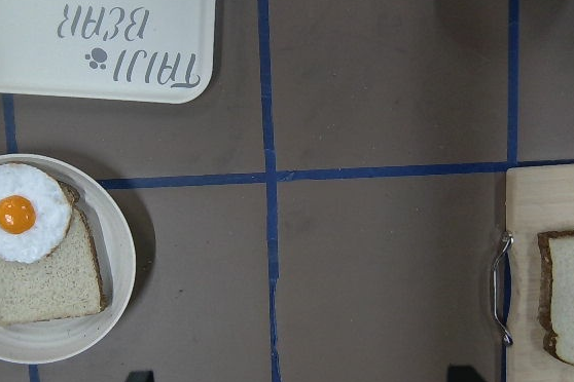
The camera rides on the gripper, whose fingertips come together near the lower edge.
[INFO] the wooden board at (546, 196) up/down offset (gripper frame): Up by 3.4 cm.
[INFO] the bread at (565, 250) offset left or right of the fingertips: Right by 27.3 cm.
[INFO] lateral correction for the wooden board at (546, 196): Right by 26.0 cm.
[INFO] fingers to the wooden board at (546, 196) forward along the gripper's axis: 30.4 cm.
